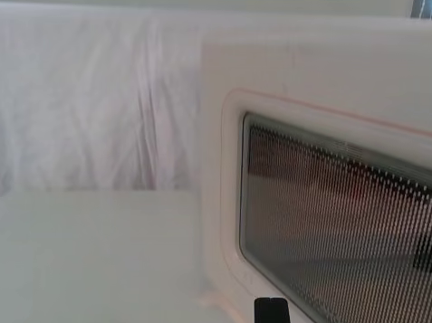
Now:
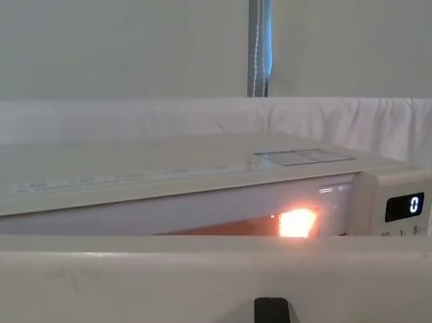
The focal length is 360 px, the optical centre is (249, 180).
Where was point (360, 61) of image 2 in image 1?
out of view
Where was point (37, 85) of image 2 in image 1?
[228, 9]
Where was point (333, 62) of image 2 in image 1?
out of view
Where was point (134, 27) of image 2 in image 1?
out of view
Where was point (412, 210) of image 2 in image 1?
out of view
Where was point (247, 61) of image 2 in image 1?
out of view
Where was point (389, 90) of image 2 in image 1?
out of view
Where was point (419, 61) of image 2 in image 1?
out of view
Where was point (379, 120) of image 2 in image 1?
out of view
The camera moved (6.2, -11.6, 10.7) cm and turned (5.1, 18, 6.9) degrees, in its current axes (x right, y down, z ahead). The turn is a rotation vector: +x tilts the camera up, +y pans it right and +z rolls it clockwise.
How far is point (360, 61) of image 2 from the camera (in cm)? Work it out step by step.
In image 1: out of view, so can't triangulate
Depth ≈ 100.4 cm
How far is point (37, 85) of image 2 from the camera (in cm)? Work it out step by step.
In image 1: (228, 9)
Lens distortion: small
Without the rotation = (228, 9) rotated by (-5.1, -18, -6.9) degrees = (92, 46)
Parallax in x = 92 − 37 = 55 px
Pixels from centre = 92 − 249 = -157 px
Depth = (focal length × move right − pixels from centre × move ahead) / parallax = (360 × 6.2 − (-157) × 10.7) / 55 = (2232 − (-1679.9)) / 55 = 3911.9 / 55 = 71.1 cm
